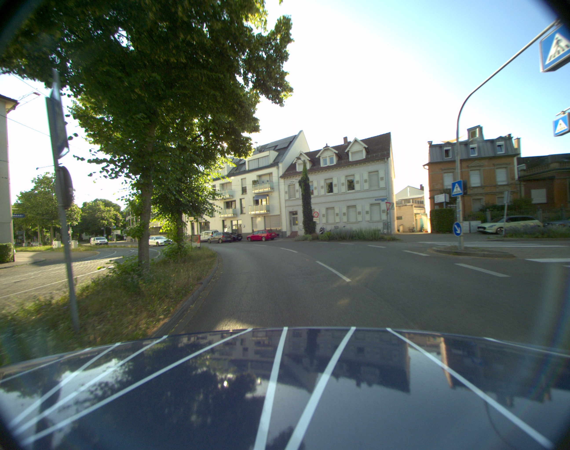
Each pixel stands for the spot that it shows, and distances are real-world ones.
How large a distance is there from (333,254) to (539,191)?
2746 cm

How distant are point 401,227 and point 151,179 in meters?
42.8

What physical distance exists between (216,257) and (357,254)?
7373 millimetres

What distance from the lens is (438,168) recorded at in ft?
74.4

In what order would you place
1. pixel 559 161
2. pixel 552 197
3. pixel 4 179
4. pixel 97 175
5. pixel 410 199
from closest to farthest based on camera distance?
pixel 97 175
pixel 4 179
pixel 552 197
pixel 559 161
pixel 410 199

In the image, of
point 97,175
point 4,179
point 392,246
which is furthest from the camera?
point 4,179

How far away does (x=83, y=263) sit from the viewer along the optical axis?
47.4 feet

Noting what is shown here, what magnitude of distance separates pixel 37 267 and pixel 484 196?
40359 millimetres

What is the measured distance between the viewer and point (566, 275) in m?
5.10

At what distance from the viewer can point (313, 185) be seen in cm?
2558

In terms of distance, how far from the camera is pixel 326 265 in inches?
309

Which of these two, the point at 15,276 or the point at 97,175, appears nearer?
the point at 97,175

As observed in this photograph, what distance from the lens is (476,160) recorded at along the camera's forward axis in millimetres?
22011

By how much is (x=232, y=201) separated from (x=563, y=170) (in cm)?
3988

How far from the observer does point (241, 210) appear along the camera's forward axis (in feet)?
105

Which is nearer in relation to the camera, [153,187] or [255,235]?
[153,187]

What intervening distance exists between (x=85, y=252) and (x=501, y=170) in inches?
1967

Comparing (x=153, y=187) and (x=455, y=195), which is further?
(x=455, y=195)

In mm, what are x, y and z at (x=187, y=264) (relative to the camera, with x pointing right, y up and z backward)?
(-4380, -1646, -8883)

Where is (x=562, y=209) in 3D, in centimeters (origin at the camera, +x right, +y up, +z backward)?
(2894, 190, -2094)

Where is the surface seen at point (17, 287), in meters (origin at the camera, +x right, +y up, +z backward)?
(-10.77, -2.41, -8.03)

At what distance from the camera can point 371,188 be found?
2252cm

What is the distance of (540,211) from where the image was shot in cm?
1791
